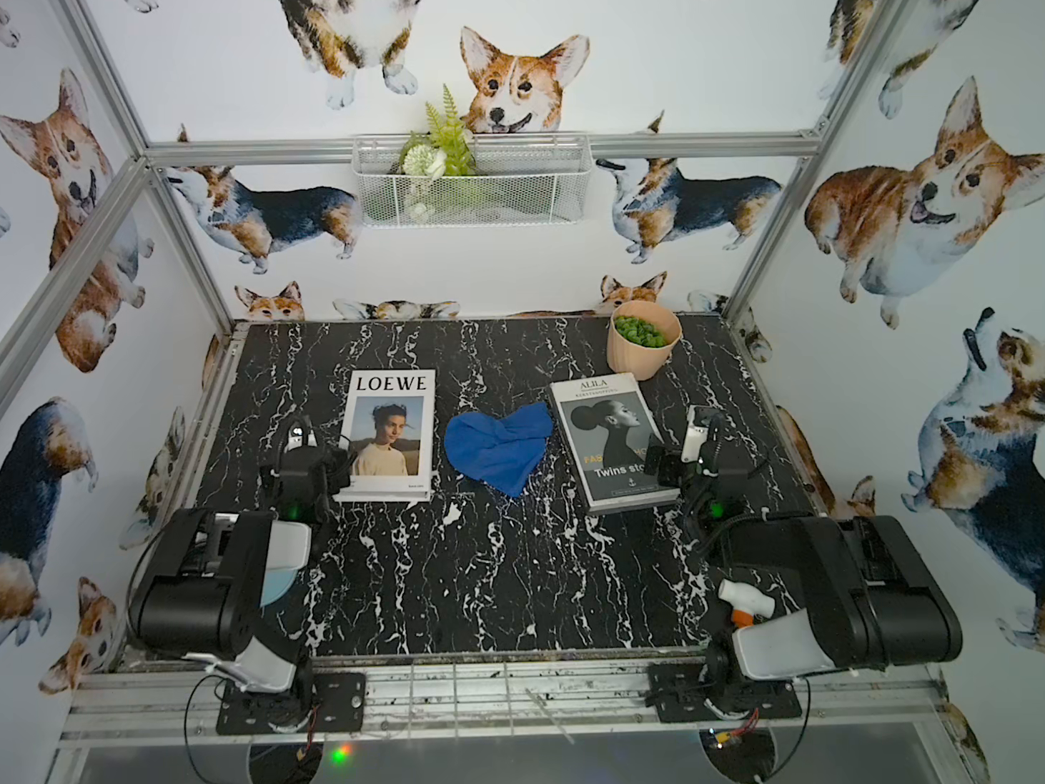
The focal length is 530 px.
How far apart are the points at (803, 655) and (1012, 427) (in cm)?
41.7
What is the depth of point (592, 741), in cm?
72.9
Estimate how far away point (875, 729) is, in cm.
76.5
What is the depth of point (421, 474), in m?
0.938
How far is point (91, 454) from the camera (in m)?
0.793
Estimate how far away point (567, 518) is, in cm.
92.9
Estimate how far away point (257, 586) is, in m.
0.496
